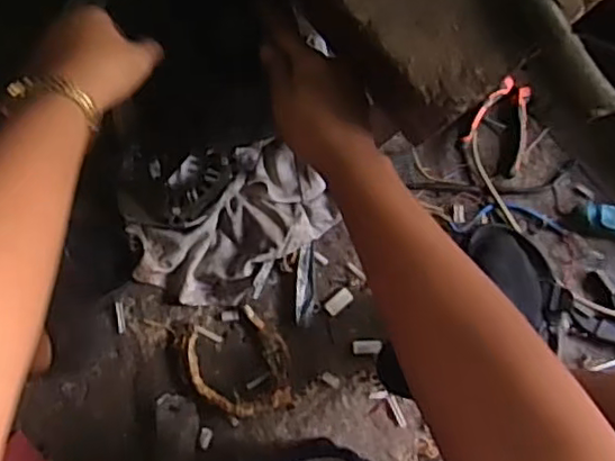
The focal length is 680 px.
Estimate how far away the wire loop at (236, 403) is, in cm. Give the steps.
Edge pixels: (184, 376), (289, 361)
True size: about 11.3 cm
Apparent size = sqrt((289 - 184)^2 + (376 - 361)^2) = 106 px
Depth = focal length * true size / apparent size = 680 * 11.3 / 106 = 72.5 cm
